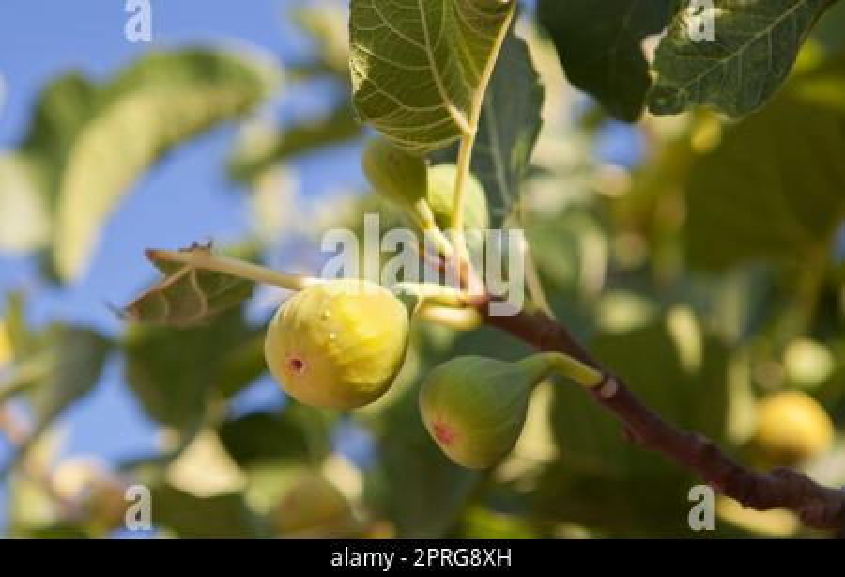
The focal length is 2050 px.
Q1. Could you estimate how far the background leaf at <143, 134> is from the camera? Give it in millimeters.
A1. Around 1004 millimeters.

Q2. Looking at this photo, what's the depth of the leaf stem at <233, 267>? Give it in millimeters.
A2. 564 millimeters or so.

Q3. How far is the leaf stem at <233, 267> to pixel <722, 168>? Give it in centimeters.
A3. Estimated: 45.4 centimeters.

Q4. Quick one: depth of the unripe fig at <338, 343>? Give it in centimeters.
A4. 52.1 centimeters, roughly.

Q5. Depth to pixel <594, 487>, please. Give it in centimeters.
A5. It's about 87.2 centimeters away.

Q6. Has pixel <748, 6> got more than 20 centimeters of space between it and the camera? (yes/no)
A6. Yes.

